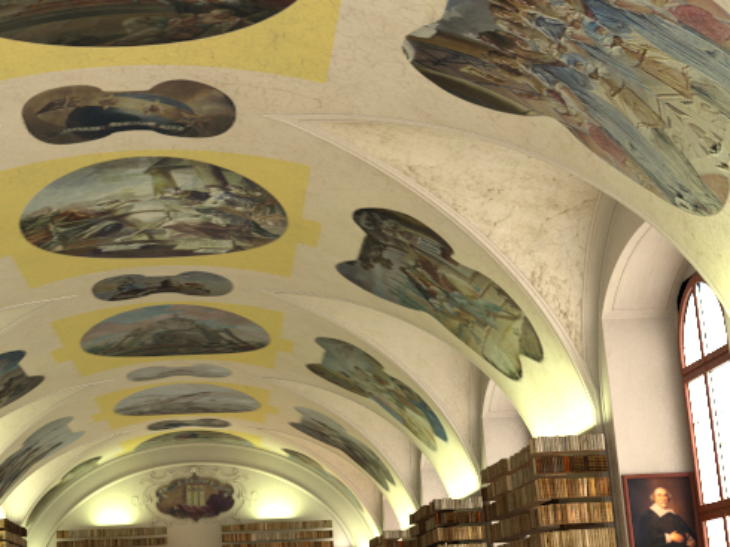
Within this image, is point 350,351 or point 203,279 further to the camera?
point 350,351

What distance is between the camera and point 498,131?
44.3 ft

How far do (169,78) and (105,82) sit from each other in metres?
0.70

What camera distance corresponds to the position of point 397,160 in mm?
15573

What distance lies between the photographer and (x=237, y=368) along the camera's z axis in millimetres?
29566

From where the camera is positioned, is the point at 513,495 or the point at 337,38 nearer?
the point at 337,38

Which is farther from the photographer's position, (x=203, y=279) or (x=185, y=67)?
(x=203, y=279)

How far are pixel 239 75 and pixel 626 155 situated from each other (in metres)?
4.16

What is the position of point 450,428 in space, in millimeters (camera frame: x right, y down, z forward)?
(1550, 2847, 24568)

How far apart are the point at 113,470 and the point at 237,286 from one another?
20.1 m

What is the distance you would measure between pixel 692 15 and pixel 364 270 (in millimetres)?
10231

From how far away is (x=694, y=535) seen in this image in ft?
53.0

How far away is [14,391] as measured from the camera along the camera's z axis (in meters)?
26.7

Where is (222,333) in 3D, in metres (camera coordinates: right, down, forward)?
(-2.83, 1.18, 26.13)

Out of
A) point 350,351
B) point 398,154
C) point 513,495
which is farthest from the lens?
point 350,351

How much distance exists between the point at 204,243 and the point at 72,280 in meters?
2.67

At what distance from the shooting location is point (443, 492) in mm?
31773

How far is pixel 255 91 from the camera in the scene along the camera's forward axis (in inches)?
565

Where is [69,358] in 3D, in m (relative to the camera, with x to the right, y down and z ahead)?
(-6.00, 1.73, 26.37)

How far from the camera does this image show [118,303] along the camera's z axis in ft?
76.4

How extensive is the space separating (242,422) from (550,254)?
71.4ft

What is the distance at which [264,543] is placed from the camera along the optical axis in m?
40.0

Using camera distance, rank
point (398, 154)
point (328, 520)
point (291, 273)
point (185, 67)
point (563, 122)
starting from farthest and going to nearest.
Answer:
point (328, 520)
point (291, 273)
point (398, 154)
point (185, 67)
point (563, 122)
